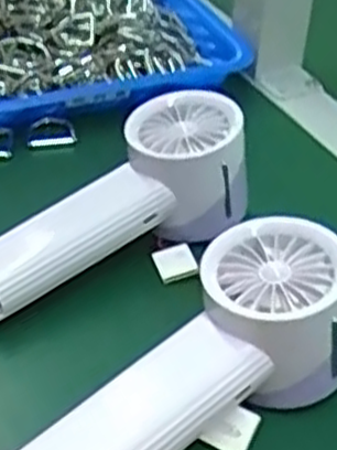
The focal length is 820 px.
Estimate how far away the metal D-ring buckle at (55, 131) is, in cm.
54.1
